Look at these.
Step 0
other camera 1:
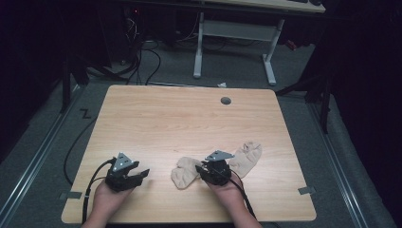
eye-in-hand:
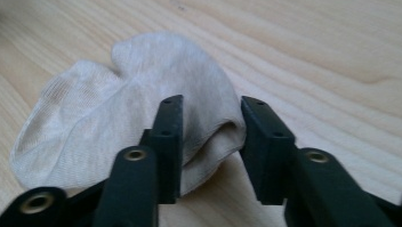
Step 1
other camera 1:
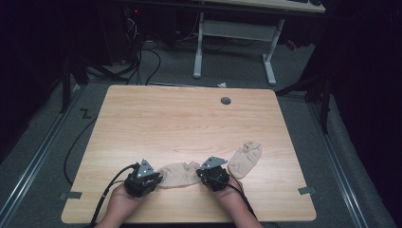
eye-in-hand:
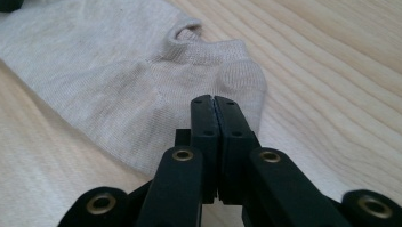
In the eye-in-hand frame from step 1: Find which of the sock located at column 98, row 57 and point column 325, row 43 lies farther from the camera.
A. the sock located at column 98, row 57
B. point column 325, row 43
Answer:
B. point column 325, row 43
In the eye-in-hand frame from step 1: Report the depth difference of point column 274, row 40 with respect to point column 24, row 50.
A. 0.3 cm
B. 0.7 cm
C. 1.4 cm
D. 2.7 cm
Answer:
D. 2.7 cm
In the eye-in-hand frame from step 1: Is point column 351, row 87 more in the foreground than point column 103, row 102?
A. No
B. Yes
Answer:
A. No
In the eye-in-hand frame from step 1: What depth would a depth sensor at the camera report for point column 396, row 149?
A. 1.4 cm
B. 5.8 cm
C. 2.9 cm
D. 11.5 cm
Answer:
D. 11.5 cm
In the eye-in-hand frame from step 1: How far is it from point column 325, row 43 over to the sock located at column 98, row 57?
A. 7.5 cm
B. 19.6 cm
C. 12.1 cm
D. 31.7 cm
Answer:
C. 12.1 cm
